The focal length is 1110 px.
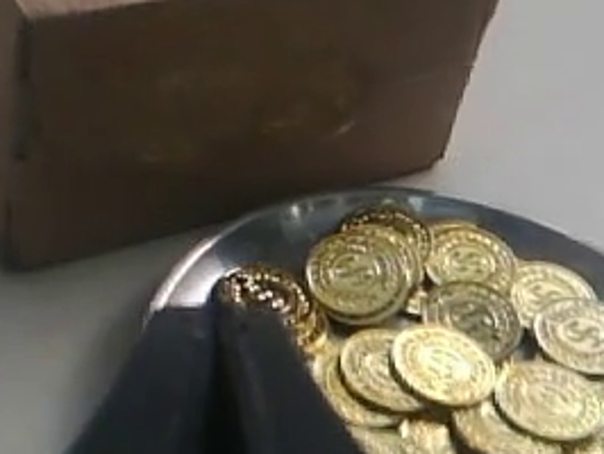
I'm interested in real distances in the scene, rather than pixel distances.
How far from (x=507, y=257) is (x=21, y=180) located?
182 millimetres

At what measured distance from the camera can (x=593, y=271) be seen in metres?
0.43

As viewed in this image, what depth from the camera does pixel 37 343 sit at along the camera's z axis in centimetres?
37.2

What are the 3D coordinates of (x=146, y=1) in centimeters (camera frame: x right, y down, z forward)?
(-4.9, -7.1, 34.5)

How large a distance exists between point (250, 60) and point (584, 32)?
0.885ft

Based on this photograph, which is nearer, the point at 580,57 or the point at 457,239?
the point at 457,239

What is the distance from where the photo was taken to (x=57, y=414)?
35.2 centimetres

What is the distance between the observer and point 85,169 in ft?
1.23

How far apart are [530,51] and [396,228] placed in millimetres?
185

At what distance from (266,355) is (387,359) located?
282mm

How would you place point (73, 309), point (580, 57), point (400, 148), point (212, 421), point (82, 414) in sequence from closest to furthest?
1. point (212, 421)
2. point (82, 414)
3. point (73, 309)
4. point (400, 148)
5. point (580, 57)

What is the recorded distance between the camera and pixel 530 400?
0.38 meters

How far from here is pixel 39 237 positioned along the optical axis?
0.39 metres

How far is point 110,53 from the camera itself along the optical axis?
1.148 feet

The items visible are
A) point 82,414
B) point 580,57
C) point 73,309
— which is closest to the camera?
point 82,414

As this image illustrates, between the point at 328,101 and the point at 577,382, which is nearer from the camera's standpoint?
the point at 577,382

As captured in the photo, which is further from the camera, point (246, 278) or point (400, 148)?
point (400, 148)

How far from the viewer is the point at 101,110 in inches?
14.27

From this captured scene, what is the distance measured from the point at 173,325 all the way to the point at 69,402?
0.848 ft

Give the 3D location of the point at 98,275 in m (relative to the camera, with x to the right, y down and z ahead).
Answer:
(-0.073, 0.018, 0.400)

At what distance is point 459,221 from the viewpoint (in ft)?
1.44

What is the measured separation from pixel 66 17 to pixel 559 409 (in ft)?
0.66

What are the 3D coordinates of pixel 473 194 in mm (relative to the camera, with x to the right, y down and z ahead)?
(71, -14, 471)
